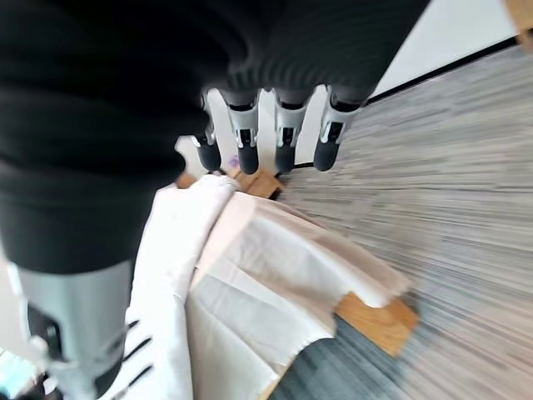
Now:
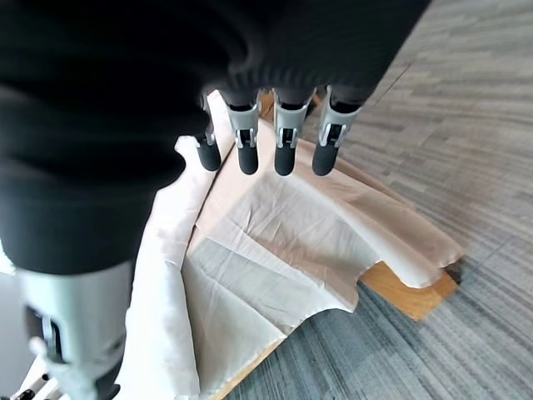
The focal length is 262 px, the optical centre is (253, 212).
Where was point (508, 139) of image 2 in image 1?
[426, 201]
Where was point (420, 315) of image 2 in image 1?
[394, 349]
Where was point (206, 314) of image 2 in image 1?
[204, 352]
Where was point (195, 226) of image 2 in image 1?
[196, 267]
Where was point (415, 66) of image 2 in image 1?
[352, 159]
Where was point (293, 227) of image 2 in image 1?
[275, 262]
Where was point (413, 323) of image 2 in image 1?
[391, 359]
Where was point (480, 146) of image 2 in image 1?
[409, 208]
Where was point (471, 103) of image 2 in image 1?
[396, 180]
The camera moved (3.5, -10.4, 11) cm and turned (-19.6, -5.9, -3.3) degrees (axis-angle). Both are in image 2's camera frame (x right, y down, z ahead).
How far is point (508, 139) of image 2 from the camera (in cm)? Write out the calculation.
In image 1: (426, 201)
Lens distortion: small
With the camera's turn undone = (426, 201) rotated by (19.6, 5.9, 3.3) degrees = (486, 114)
Parallax in y = 114 − 139 = -25 px
Pixels from centre = 114 − 212 = -98 px
Depth = (focal length × move down − pixels from centre × move ahead) ÷ parallax = (262 × (-10.4) − (-98) × 11) ÷ (-25) = (-2724.8 − (-1078)) ÷ (-25) = -1646.8 ÷ (-25) = 65.9 cm
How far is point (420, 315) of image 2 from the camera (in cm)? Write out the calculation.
In image 1: (394, 349)
Lens distortion: small
With the camera's turn undone = (394, 349) rotated by (19.6, 5.9, 3.3) degrees = (407, 261)
Parallax in y = 261 − 315 = -54 px
Pixels from centre = 261 − 212 = 49 px
Depth = (focal length × move down − pixels from centre × move ahead) ÷ parallax = (262 × (-10.4) − 49 × 11) ÷ (-54) = (-2724.8 − 539) ÷ (-54) = -3263.8 ÷ (-54) = 60.4 cm
